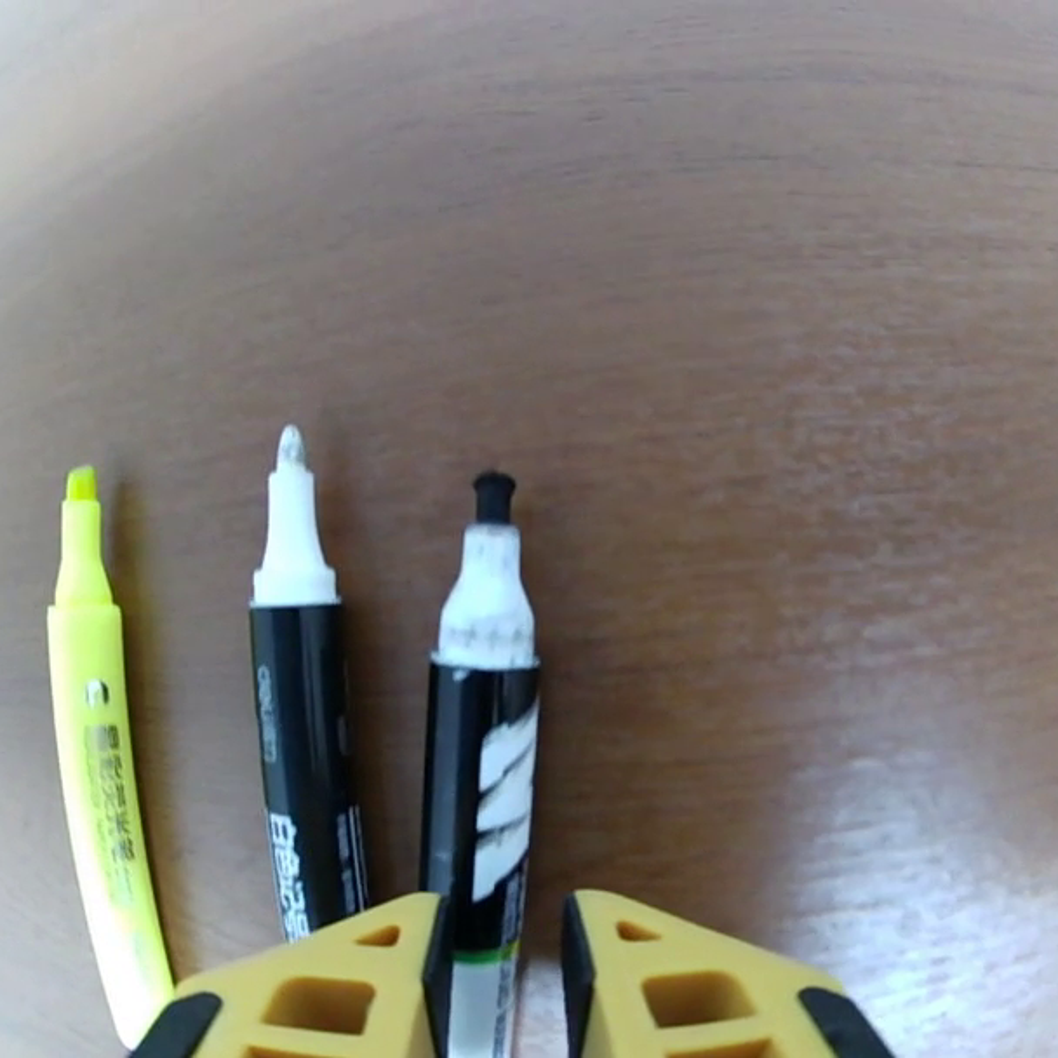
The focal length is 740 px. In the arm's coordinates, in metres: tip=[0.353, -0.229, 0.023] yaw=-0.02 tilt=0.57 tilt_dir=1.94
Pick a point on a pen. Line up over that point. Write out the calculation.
Pen: at (484, 670)
Spot straight below the gripper: (533, 912)
Error right in the image ≈ -0.006 m
Error up in the image ≈ 0.034 m
Image right, in the arm's axes = (cos(yaw), sin(yaw)) = (cos(-0.02), sin(-0.02)) = (1.000, -0.020)
Image up, in the arm's axes = (-sin(yaw), cos(yaw)) = (0.020, 1.000)
Move = error right × image right + error up × image up = -0.006 × (1.000, -0.020) + 0.034 × (0.020, 1.000) = (-0.005, 0.034) m
Target = tip + move = (0.353, -0.229) + (-0.005, 0.034) = (0.348, -0.195) m
Distance to move = √((-0.005)² + 0.034²) = 0.034 m
Lined up before the move (within 0.02 m)? 0.034 ≥ 0.02, so no
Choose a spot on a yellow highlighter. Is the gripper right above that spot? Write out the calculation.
Yellow highlighter: at (93, 750)
Spot straight below the gripper: (533, 912)
Error right in the image ≈ -0.081 m
Error up in the image ≈ 0.013 m
Image right, in the arm's axes = (cos(yaw), sin(yaw)) = (cos(-0.02), sin(-0.02)) = (1.000, -0.020)
Image up, in the arm's axes = (-sin(yaw), cos(yaw)) = (0.020, 1.000)
Move = error right × image right + error up × image up = -0.081 × (1.000, -0.020) + 0.013 × (0.020, 1.000) = (-0.081, 0.015) m
Target = tip + move = (0.353, -0.229) + (-0.081, 0.015) = (0.272, -0.214) m
Distance to move = √((-0.081)² + 0.015²) = 0.082 m
Lined up (within 0.02 m)? 0.082 ≥ 0.02, so no
